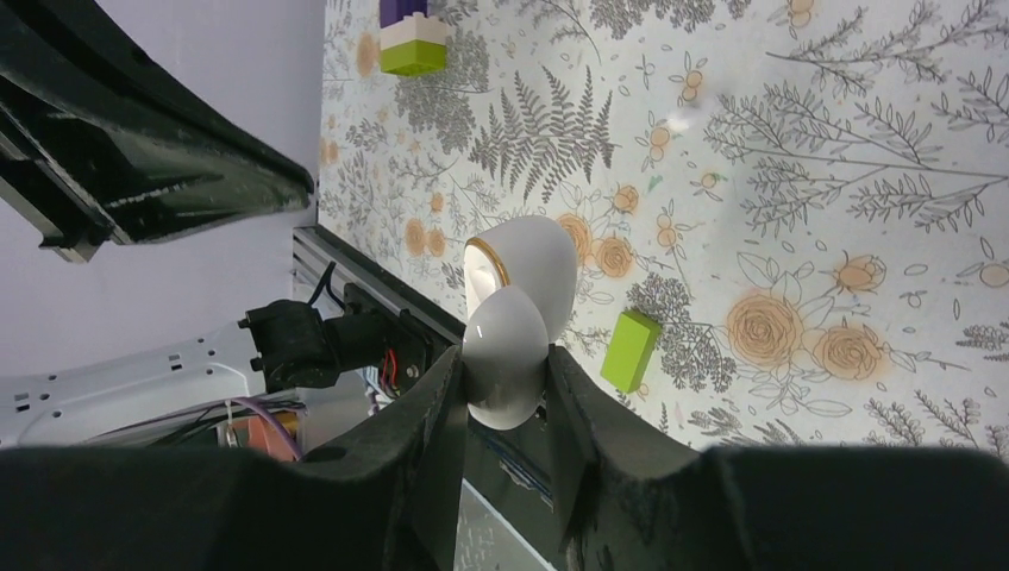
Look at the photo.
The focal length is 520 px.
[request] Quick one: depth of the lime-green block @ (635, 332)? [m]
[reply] Roughly 0.328 m
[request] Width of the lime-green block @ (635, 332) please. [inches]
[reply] Roughly 1.1 in
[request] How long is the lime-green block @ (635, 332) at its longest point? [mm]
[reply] Roughly 52 mm
